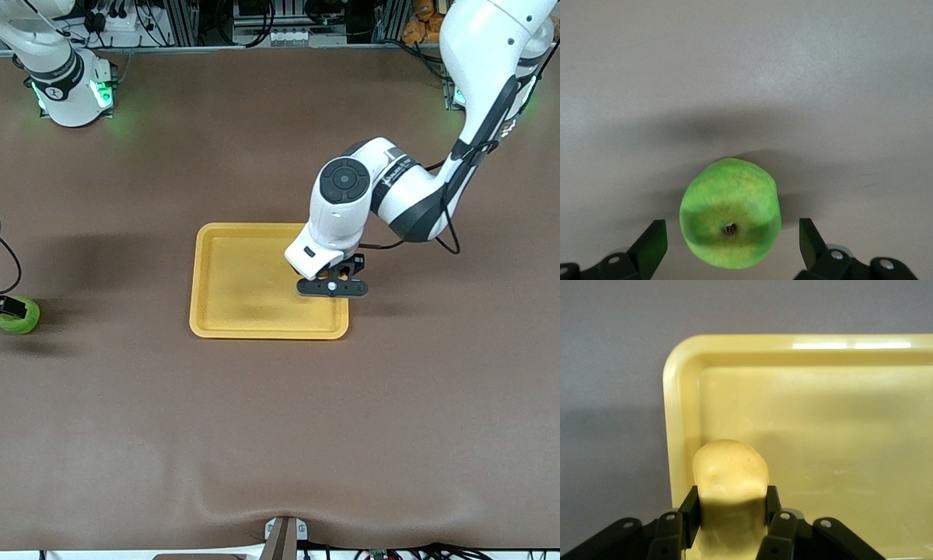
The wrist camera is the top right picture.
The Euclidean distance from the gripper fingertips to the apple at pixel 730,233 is 1.5 cm.
